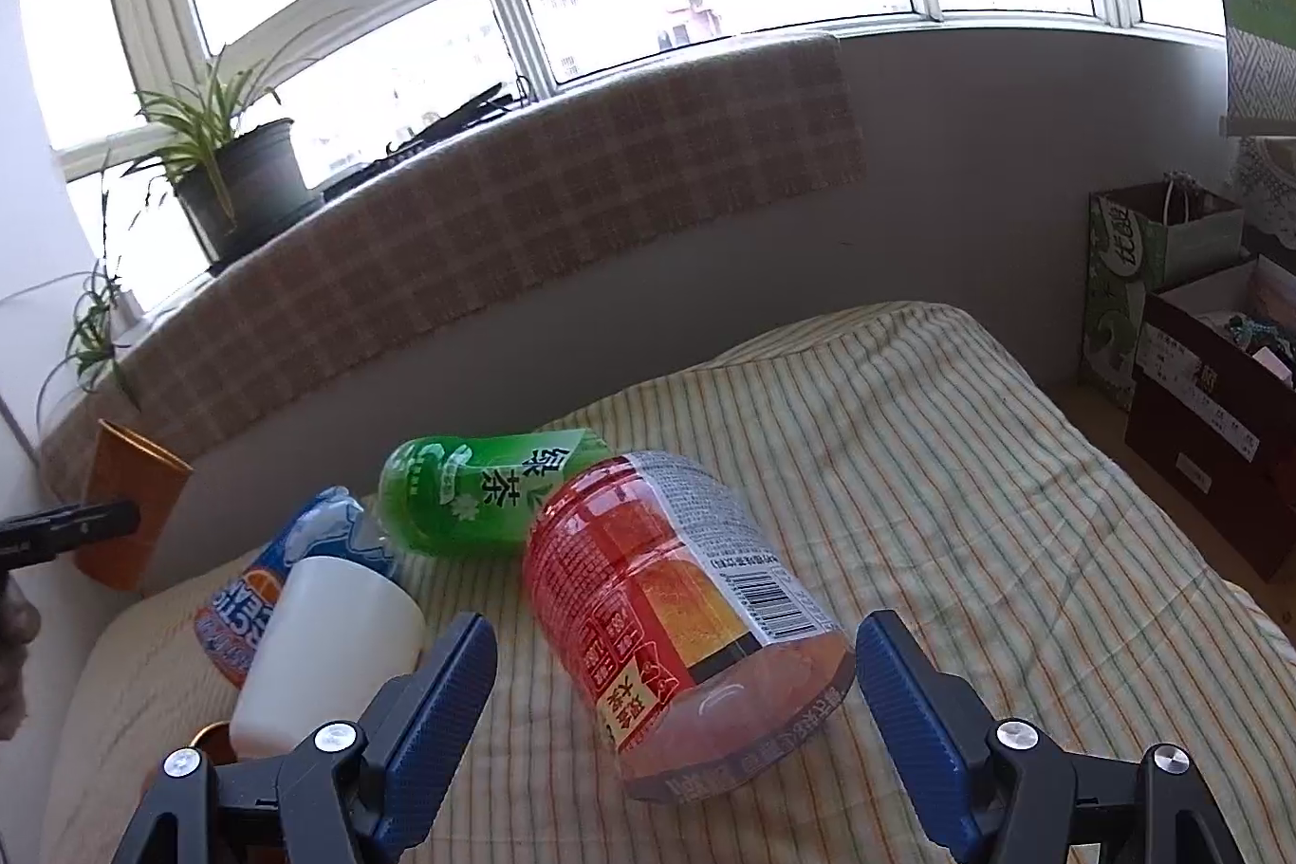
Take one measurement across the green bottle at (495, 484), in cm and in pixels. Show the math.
True size ≈ 5.6 cm
Endpoints: (493, 437), (498, 555)
Size in the image = sqrt((498 - 493)^2 + (555 - 437)^2) = 118 px
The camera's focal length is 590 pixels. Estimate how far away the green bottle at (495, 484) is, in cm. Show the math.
Depth = focal length * true size / size in the image = 590 * 5.6 / 118 = 28.0 cm
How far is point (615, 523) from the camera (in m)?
0.173
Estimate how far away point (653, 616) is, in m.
0.147
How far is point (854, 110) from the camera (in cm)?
39.0
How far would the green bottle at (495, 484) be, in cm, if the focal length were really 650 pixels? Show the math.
Depth = focal length * true size / size in the image = 650 * 5.6 / 118 = 30.8 cm
